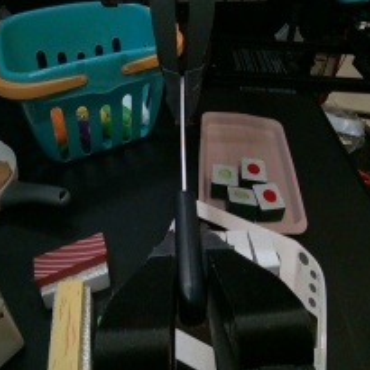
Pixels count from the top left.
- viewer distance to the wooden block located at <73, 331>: 23.1 cm
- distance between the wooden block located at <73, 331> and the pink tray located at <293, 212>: 28.4 cm
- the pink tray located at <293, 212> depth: 37.4 cm
